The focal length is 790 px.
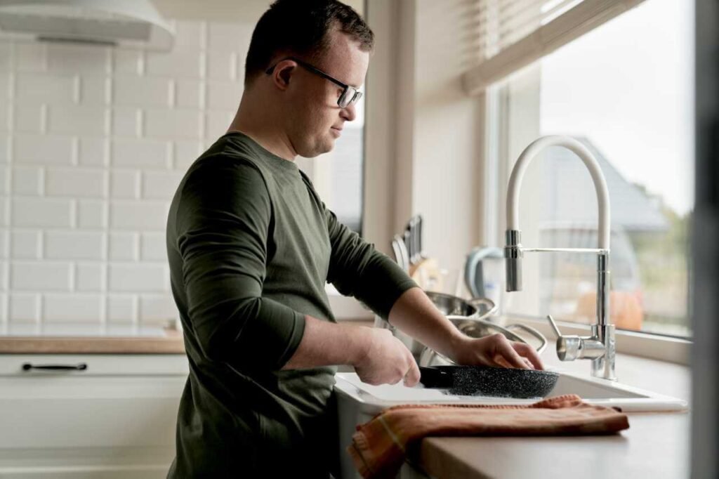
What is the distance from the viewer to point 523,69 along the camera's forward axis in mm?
2289

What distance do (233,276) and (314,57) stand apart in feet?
1.40

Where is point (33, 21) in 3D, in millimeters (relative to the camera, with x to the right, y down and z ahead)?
(-957, -640, 2320)

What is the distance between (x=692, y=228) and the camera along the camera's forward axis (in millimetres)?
228

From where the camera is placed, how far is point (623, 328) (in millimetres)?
1857

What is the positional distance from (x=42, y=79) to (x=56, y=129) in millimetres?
170

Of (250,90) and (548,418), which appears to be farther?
(250,90)

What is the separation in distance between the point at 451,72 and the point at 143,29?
37.8 inches

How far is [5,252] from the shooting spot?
2.58 m

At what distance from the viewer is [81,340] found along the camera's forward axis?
2.09 meters

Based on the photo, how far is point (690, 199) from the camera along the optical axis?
0.77ft

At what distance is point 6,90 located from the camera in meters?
2.58

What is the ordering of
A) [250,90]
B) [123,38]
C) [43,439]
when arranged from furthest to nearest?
[123,38]
[43,439]
[250,90]

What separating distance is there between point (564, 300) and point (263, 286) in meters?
1.25

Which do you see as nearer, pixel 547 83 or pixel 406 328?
pixel 406 328

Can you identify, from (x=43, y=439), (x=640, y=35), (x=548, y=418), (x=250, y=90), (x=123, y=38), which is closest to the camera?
(x=548, y=418)

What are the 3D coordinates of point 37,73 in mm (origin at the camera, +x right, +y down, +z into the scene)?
(-1055, -544, 2592)

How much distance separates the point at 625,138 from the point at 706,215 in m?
1.66

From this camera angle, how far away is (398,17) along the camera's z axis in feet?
9.04

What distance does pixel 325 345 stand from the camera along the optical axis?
963 millimetres

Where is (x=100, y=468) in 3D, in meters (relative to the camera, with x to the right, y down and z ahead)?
(-0.69, 0.61, 2.11)

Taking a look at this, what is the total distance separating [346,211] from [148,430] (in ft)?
3.45

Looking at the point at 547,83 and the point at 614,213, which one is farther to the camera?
the point at 547,83
